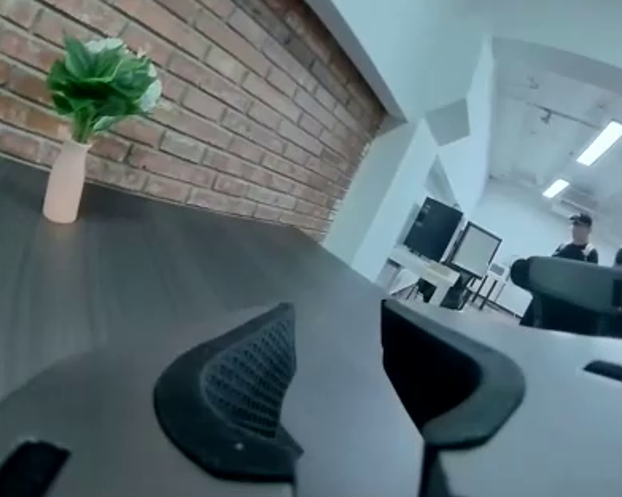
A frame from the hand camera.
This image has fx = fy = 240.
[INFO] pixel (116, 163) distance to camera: 46.3 cm
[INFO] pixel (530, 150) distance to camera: 280.9 cm
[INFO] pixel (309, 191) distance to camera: 96.5 cm
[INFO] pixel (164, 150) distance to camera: 52.3 cm
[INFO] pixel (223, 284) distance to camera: 43.1 cm
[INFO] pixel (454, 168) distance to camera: 182.0 cm
